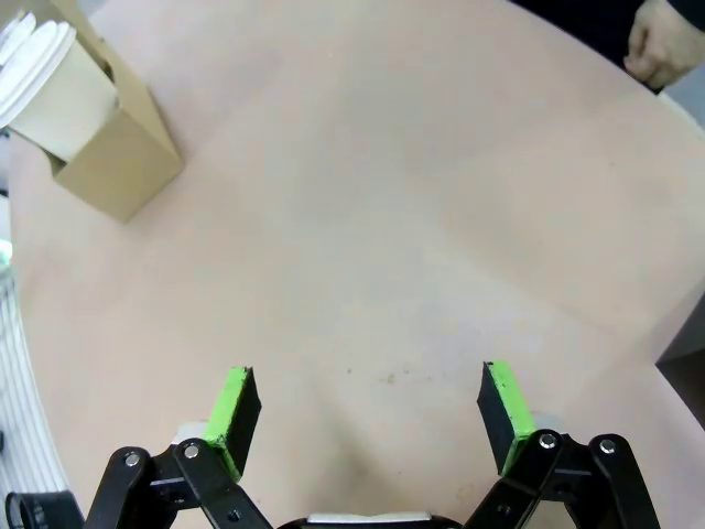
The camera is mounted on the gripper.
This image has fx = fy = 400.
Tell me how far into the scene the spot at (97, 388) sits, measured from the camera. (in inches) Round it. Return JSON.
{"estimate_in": 11}

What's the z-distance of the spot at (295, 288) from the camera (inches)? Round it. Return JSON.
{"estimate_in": 10}

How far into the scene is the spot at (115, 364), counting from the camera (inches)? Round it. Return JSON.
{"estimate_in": 11}

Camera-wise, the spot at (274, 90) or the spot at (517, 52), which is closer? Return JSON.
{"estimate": "spot at (517, 52)"}

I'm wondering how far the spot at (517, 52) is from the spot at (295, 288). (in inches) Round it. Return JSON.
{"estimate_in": 10}

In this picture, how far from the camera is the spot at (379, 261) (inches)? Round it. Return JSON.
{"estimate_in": 10}

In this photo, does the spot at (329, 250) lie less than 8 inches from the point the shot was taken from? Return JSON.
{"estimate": false}

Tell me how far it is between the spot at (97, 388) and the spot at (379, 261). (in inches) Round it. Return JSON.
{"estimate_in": 10}

